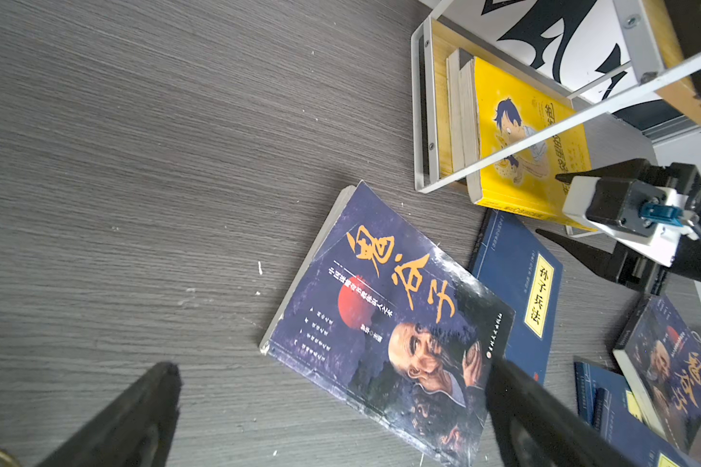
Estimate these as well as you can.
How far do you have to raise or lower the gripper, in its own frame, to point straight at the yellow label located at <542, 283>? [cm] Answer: down 17.7 centimetres
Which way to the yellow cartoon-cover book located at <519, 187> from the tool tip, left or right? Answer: right
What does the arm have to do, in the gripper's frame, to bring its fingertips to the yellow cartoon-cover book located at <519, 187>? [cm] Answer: right 19.5 centimetres; down 5.1 centimetres; forward 23.8 centimetres
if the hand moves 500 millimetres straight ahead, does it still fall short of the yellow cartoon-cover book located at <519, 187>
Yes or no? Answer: no
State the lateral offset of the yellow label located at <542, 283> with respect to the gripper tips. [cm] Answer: right 26.2 centimetres
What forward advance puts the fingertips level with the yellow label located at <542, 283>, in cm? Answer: 24.7 centimetres
